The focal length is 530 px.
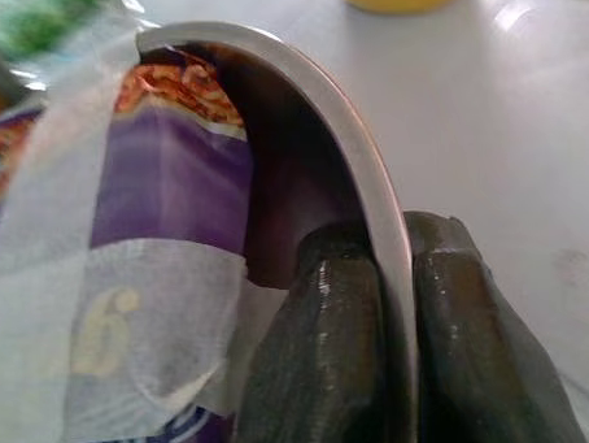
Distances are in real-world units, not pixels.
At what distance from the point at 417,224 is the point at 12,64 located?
197 mm

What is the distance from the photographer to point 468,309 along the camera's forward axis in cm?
6.1

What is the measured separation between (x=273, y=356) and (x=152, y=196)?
0.050m

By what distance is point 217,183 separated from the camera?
0.358 ft

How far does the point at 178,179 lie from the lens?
0.342 ft

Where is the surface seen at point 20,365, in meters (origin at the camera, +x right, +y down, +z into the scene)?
(-0.051, 0.027, 0.105)

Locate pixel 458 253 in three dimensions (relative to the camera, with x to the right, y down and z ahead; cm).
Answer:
(2.2, 0.4, 6.9)

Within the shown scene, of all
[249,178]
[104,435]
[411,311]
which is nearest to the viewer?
[411,311]

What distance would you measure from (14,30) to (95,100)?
113mm

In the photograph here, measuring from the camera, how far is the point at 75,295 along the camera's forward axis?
10.4 centimetres

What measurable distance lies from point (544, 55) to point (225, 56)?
0.107 m

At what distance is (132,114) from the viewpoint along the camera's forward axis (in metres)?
0.113

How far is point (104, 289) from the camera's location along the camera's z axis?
10.1 centimetres

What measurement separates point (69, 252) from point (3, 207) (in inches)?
1.20

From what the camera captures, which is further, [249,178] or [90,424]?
[249,178]

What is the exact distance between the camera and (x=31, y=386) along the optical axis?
102 millimetres

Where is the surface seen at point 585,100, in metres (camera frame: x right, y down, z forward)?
(0.084, -0.035, 0.144)

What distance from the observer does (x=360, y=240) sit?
81 mm

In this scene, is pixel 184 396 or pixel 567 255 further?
pixel 567 255

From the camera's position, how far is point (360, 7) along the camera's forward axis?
9.01 inches

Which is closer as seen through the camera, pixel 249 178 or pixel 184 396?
pixel 184 396

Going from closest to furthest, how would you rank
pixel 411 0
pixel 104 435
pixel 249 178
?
pixel 104 435 < pixel 249 178 < pixel 411 0

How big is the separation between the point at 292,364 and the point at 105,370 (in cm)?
4.8
